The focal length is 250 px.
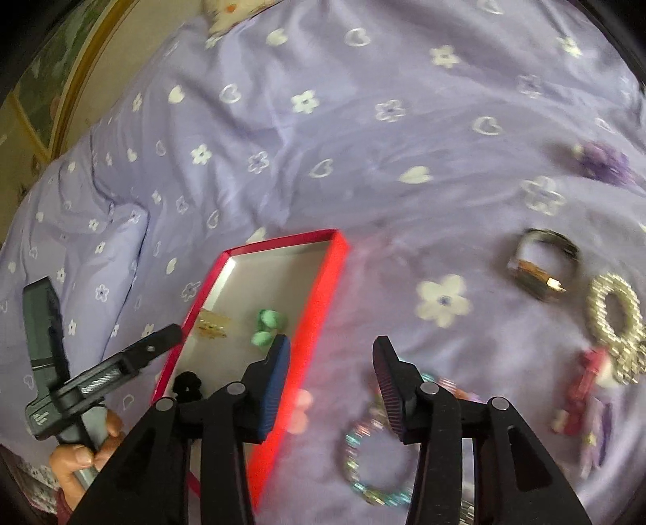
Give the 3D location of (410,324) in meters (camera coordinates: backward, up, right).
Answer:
(-0.170, -0.034, 0.060)

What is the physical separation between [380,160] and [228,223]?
0.882 ft

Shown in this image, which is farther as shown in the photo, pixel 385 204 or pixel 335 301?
pixel 385 204

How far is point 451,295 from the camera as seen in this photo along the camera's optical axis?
164 mm

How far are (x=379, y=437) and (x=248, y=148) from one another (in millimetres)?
443

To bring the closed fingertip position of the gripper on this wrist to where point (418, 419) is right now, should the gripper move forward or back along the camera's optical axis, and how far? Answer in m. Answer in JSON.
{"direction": "back", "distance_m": 0.062}

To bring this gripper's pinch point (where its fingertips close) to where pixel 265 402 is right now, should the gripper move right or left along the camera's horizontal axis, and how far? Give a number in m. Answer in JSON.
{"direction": "left", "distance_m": 0.022}

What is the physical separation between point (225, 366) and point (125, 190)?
27.00 inches

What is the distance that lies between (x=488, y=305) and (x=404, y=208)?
0.409 feet

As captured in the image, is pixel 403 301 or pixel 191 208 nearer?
pixel 403 301

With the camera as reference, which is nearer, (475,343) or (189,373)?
(475,343)

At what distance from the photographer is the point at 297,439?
153 mm

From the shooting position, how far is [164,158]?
421 millimetres

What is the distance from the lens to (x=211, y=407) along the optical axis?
0.214 ft

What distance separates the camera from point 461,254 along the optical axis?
0.174 meters

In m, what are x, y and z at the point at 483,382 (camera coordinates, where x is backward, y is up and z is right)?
(-0.120, -0.065, 0.096)

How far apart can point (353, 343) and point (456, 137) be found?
267mm

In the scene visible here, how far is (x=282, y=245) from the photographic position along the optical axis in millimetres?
288

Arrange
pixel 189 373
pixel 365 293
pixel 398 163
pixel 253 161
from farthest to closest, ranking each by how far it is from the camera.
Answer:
pixel 253 161 → pixel 398 163 → pixel 189 373 → pixel 365 293

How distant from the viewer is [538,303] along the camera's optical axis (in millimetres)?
124

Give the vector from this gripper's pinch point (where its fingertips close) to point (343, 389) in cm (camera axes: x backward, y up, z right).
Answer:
(-3.6, -4.4, 1.0)

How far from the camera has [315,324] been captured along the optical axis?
194 millimetres

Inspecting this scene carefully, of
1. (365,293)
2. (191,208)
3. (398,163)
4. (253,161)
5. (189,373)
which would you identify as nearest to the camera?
(365,293)

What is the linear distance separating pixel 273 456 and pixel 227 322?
164 millimetres

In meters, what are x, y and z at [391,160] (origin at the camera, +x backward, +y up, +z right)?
(-0.271, 0.141, 0.077)

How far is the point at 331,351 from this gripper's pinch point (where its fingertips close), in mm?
64

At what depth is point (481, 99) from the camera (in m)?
0.232
